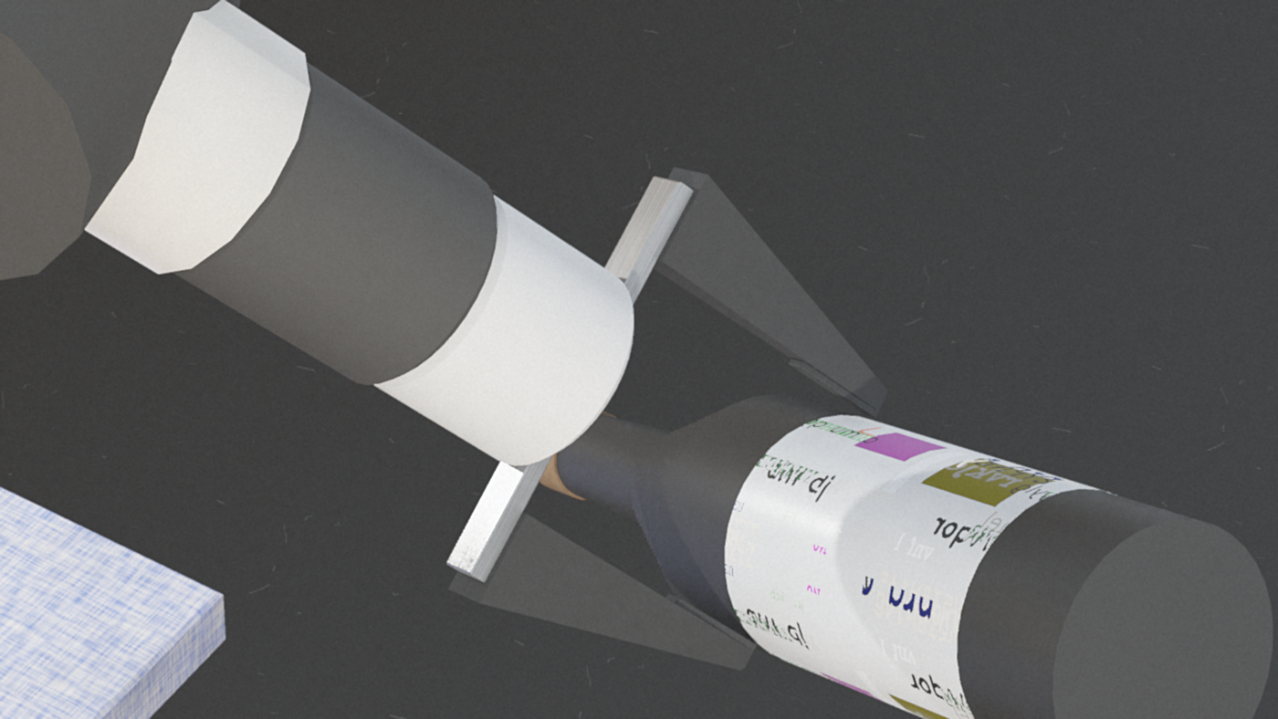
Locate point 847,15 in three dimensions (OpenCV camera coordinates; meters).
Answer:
(0.182, -0.299, 3.040)

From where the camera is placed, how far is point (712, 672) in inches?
96.70

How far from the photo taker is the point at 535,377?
939 millimetres

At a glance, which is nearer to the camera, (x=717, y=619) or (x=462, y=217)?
(x=462, y=217)

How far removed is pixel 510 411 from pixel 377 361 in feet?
0.138

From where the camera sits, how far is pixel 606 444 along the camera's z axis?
3.675 feet

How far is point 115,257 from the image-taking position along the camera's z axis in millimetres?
2760

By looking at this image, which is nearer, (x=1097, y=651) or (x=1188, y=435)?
(x=1097, y=651)

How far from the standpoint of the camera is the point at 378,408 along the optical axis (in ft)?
8.673

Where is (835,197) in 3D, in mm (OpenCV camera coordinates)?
(161, -133, 2854)

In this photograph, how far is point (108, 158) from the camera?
83.6 cm

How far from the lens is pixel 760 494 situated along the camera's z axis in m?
1.010

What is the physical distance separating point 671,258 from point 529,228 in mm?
53

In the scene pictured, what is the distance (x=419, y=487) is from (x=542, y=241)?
5.399 feet

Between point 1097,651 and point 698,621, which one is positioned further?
point 698,621

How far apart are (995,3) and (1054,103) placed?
147 millimetres

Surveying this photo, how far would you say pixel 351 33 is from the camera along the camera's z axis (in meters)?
2.991
